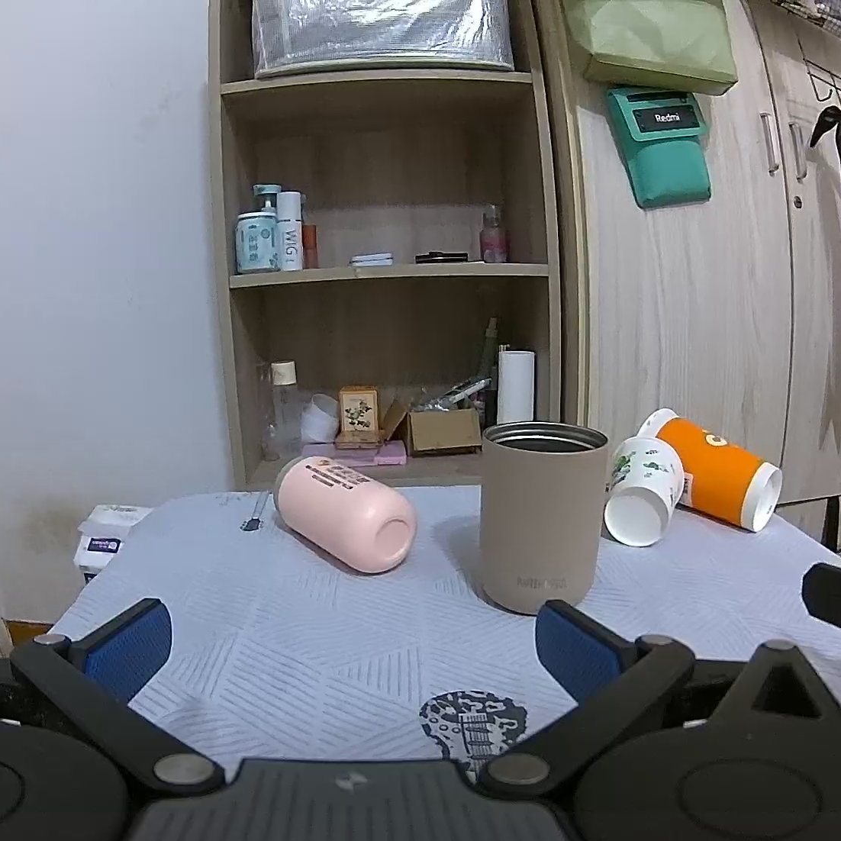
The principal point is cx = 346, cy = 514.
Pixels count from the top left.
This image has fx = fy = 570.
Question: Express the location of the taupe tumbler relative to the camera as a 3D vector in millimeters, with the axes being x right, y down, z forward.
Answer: (107, 24, 302)

